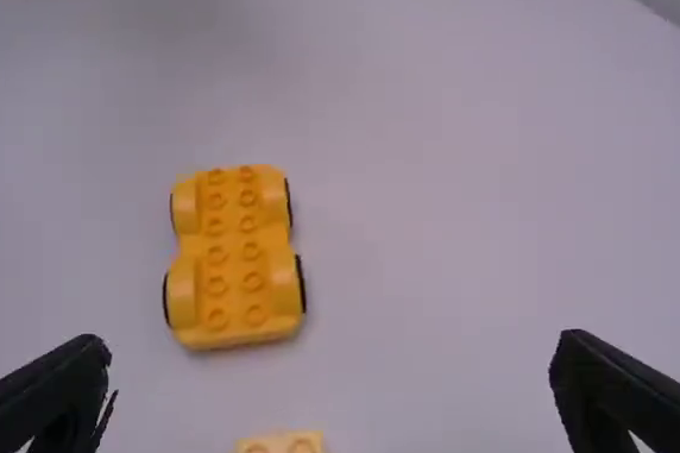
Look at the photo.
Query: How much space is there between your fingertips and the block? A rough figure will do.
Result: 99 mm
